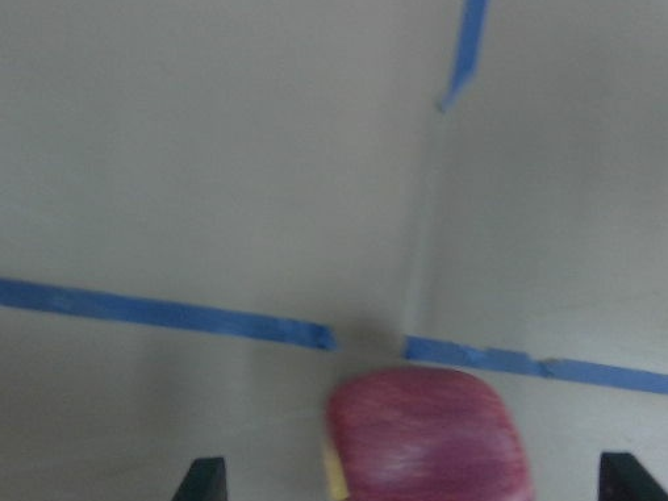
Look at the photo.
**Question:** Measure how far the spot at pixel (308, 446) and the spot at pixel (136, 329) are from each other. I need it in centimeters. Digits only.
**Answer:** 8.1

**Question:** What depth would a depth sensor at the camera report for the spot at pixel (471, 433) in centimeters? Digits only.
**Answer:** 21.5

**Question:** Not the pixel distance, the real one: how far is the spot at pixel (255, 287) from the spot at pixel (13, 303) in centimeters? Digits only.
**Answer:** 8.3

**Question:** distance from camera to the spot at pixel (13, 303) in centimeters? Digits only.
**Answer:** 21.6

**Question:** depth from camera for the spot at pixel (133, 429)
I need it in centimeters. Digits only.
**Answer:** 22.9

